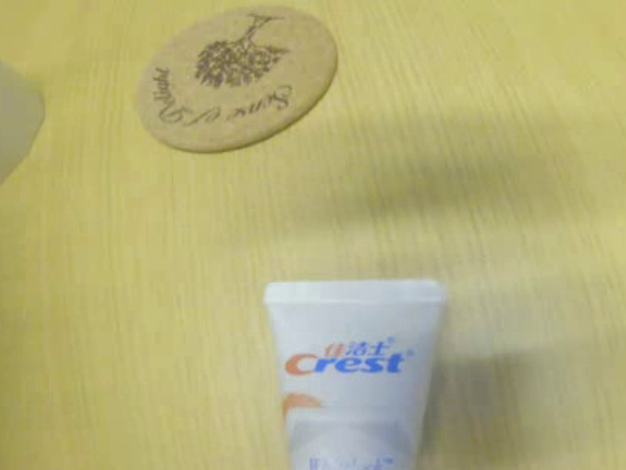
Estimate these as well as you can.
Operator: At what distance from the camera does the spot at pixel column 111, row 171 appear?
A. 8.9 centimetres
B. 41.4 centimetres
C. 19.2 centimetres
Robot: C.
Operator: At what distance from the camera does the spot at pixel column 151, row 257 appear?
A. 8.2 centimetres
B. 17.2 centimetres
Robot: B.
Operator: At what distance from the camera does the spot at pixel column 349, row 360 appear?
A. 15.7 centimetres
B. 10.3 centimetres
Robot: B.
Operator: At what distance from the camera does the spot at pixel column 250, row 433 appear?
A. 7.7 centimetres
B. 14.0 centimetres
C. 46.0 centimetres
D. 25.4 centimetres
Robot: B.
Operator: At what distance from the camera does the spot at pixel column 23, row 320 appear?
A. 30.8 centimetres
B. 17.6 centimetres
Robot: B.
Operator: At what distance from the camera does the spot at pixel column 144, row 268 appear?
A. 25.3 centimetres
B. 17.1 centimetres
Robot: B.
